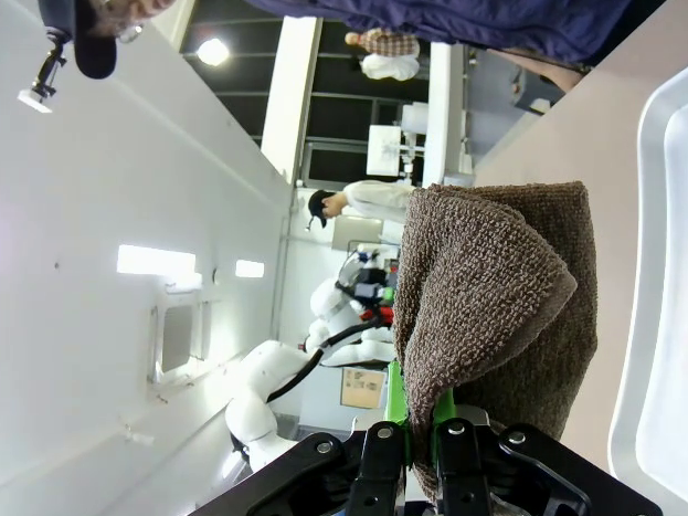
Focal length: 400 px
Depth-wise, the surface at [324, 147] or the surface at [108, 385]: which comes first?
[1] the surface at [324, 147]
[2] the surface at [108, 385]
2
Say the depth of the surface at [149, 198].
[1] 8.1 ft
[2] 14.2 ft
1
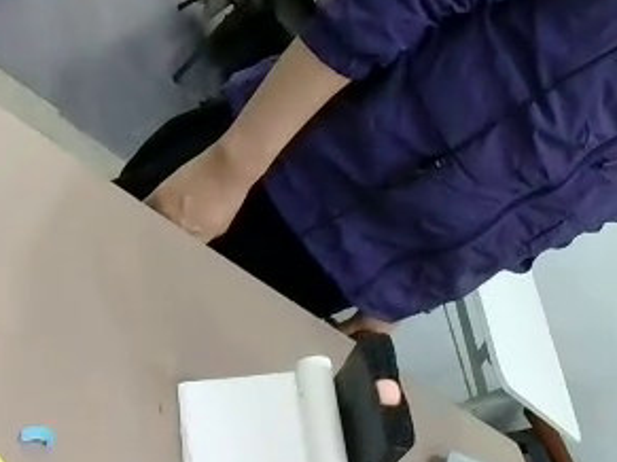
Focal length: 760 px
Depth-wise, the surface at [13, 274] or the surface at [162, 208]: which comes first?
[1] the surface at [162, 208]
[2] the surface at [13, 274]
2
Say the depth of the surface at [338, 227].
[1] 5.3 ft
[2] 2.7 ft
2
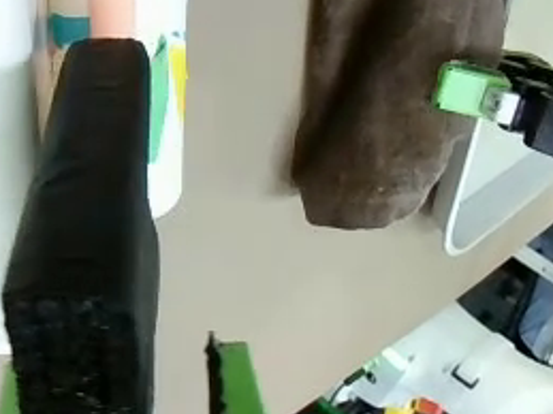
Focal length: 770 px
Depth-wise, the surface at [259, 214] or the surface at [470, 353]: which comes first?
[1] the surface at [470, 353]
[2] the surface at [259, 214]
2
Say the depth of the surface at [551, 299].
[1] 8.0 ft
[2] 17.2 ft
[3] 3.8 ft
1
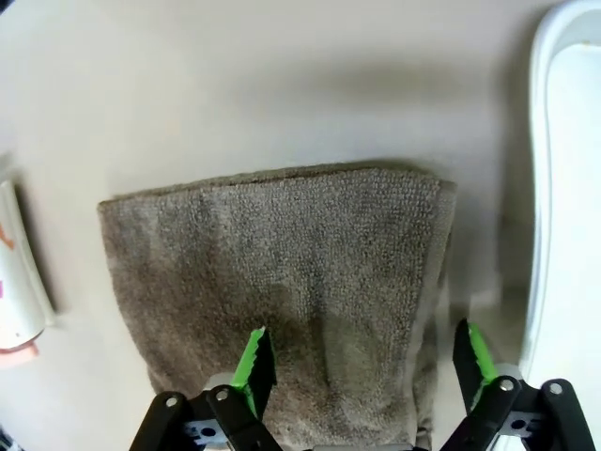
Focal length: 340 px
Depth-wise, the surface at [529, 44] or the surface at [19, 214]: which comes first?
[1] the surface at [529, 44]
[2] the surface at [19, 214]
1
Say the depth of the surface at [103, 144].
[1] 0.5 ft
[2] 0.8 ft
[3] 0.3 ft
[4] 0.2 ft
1
